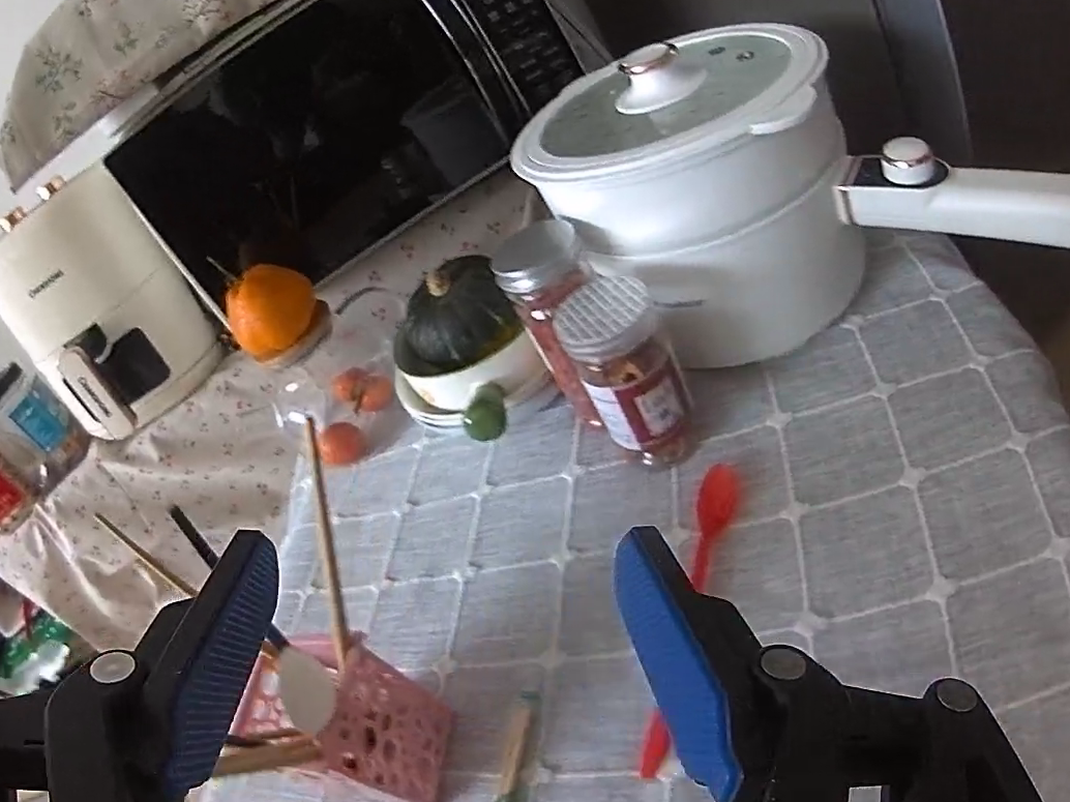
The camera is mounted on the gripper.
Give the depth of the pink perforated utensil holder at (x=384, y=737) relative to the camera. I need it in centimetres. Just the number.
28.4
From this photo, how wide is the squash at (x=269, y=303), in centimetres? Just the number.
7.8
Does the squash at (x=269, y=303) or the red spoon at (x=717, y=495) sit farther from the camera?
squash
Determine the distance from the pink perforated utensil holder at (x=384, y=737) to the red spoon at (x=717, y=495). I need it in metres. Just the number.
0.228
